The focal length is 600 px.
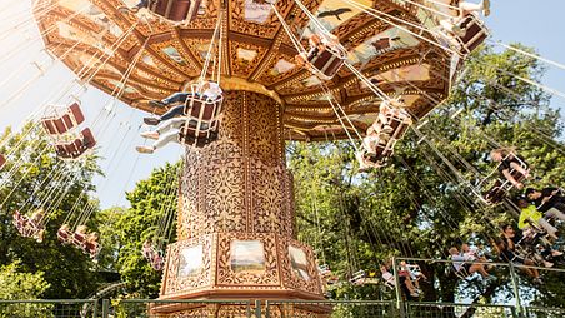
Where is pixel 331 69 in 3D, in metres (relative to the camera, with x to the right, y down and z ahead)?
(0.68, -1.25, 8.49)

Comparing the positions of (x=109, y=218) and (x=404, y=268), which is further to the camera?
(x=109, y=218)

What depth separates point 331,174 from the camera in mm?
22398

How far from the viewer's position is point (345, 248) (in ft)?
72.8

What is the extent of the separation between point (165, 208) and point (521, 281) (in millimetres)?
13336

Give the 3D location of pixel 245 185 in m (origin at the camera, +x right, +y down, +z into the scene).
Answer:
(-0.65, 0.47, 10.40)

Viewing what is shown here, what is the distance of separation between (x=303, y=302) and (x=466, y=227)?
1454 centimetres

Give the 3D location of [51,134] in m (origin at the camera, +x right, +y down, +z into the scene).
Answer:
(-3.98, -0.42, 10.07)

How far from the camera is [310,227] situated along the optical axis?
2288cm

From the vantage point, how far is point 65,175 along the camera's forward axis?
957 inches

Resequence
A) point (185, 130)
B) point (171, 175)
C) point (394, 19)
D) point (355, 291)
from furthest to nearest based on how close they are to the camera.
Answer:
point (171, 175)
point (355, 291)
point (394, 19)
point (185, 130)

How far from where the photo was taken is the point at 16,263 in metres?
20.1

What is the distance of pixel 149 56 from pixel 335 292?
1347 cm

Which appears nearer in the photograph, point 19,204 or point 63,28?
point 63,28

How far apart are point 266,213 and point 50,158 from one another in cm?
1769

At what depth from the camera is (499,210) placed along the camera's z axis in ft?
63.5

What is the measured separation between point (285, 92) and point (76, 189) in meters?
16.6

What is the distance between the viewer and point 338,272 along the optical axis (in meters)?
21.9

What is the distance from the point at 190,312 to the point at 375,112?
6849 millimetres

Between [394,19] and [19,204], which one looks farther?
[19,204]

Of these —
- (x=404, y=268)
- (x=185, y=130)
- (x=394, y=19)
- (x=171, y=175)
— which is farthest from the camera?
(x=171, y=175)

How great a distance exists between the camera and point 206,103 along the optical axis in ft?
27.2

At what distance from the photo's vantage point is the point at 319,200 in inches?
900
